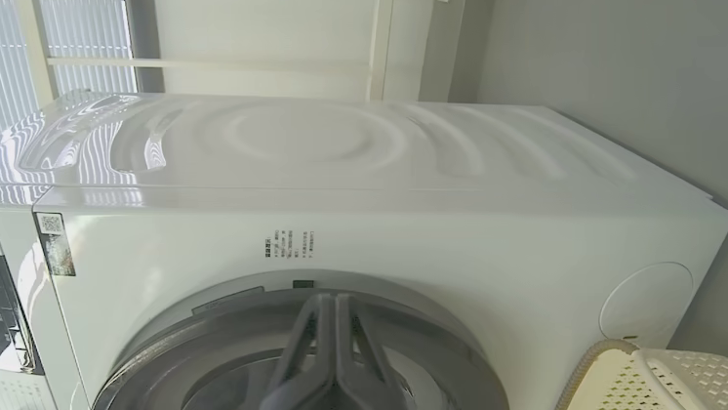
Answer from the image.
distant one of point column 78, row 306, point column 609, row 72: point column 609, row 72
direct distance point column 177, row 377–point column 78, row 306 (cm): 12
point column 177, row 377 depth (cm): 44
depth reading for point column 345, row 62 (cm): 114
